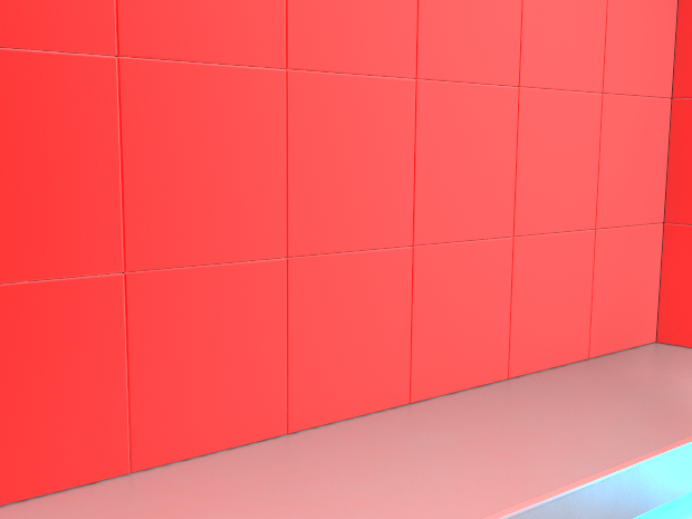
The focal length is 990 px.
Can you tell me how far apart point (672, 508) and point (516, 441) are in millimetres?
580

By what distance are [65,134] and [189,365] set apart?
0.65 meters

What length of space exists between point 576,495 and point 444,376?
909mm

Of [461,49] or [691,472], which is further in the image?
[461,49]

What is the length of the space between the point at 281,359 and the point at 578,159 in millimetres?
1489

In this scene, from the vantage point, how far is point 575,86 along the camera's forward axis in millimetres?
3540

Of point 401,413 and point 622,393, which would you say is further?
point 622,393

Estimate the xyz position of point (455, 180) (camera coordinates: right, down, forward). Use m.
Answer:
(0.35, -0.25, 3.15)

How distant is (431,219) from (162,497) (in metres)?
1.27

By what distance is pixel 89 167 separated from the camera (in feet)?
7.49

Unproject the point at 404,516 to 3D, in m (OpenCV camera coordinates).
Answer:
(0.13, 0.57, 2.15)

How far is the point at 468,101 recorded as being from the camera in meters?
3.15

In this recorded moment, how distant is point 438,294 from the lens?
124 inches

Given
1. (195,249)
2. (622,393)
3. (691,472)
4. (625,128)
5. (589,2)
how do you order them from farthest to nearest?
1. (625,128)
2. (589,2)
3. (622,393)
4. (691,472)
5. (195,249)

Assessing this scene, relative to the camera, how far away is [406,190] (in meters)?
3.00

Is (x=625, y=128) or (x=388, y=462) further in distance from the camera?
(x=625, y=128)

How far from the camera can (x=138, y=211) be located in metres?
2.38

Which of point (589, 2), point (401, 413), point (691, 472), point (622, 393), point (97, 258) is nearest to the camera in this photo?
point (97, 258)

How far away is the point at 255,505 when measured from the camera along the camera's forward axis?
222 cm

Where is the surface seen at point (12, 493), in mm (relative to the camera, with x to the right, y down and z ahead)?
(-751, 529, 2217)

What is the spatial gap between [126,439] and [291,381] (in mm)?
528

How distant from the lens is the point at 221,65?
8.23ft

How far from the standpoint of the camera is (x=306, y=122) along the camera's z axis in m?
2.71
